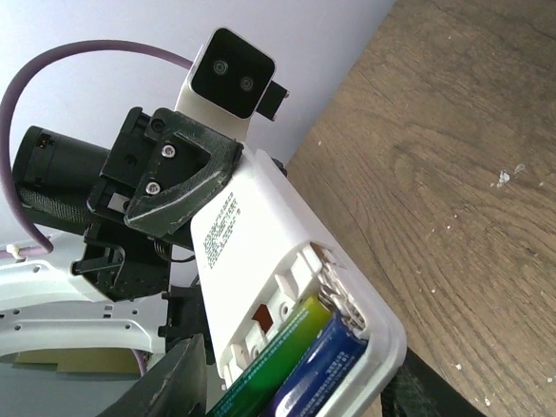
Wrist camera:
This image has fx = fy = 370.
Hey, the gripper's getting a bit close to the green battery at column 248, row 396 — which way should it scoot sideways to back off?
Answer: right
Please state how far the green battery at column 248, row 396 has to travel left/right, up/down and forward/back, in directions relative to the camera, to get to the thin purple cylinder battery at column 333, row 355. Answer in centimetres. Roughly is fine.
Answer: 2 right / 1 up / 1 back
